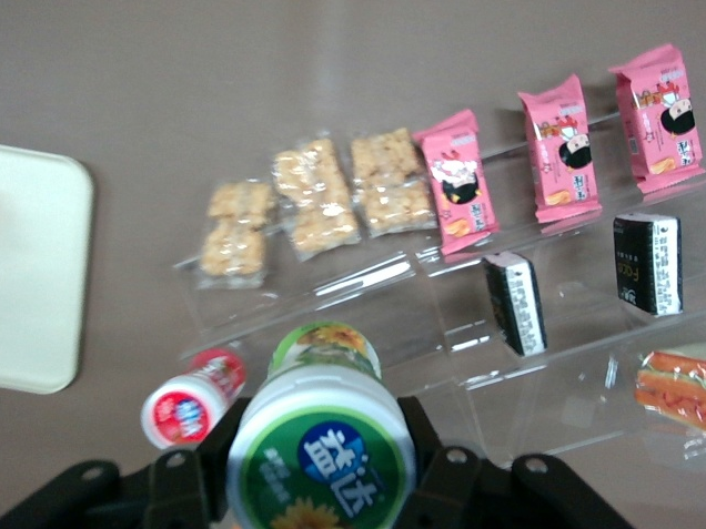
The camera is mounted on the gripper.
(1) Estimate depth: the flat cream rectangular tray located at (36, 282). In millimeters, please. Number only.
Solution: 478
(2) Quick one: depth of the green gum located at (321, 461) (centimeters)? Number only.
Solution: 11.5
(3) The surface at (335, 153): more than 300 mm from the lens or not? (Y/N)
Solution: Y.
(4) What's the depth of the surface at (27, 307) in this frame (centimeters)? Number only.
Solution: 48.3
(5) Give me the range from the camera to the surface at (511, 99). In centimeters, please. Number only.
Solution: 43.7
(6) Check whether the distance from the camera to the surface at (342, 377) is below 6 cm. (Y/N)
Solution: N.
